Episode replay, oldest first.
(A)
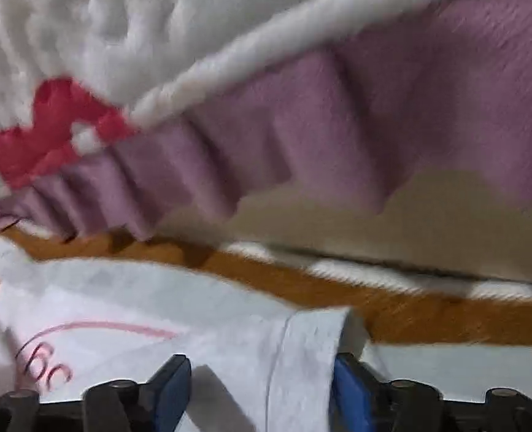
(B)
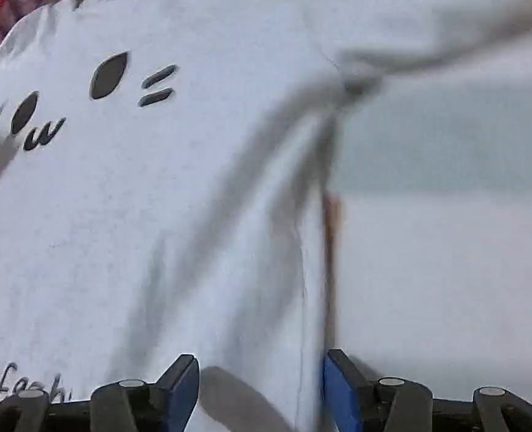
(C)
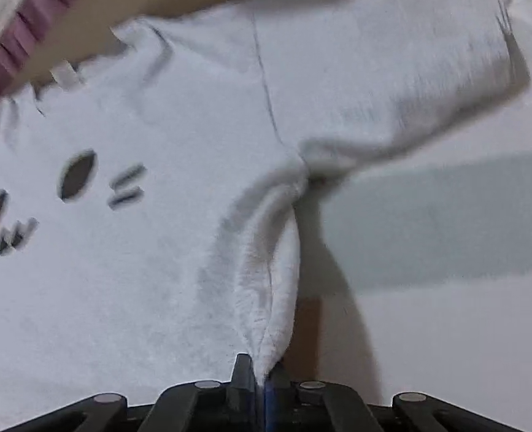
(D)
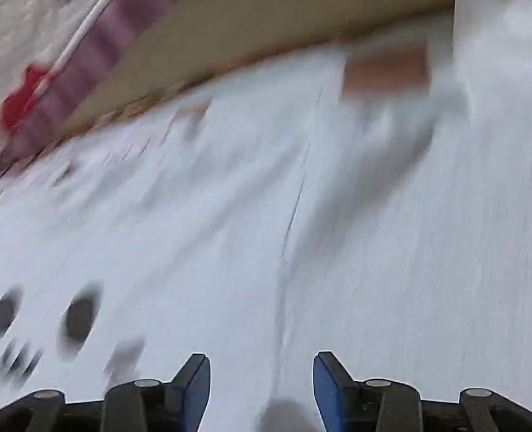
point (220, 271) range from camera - 26.7cm.
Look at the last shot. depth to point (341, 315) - 21.1cm.
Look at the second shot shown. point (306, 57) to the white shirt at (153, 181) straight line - 10.6cm.
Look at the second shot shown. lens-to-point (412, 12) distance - 21.6cm.
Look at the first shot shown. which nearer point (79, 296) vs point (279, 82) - Point (279, 82).
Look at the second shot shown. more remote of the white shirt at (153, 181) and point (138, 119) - Point (138, 119).
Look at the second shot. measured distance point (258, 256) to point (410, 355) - 7.1cm.
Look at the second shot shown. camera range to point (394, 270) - 16.3cm.
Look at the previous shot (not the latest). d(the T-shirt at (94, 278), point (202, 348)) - 10.8cm.
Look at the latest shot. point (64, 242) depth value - 39.2cm.
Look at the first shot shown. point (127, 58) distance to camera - 12.6cm.
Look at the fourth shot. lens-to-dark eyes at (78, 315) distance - 31.1cm.
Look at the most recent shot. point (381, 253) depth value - 22.2cm.
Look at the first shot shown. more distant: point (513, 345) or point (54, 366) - Point (54, 366).
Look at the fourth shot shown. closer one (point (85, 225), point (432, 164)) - Point (432, 164).
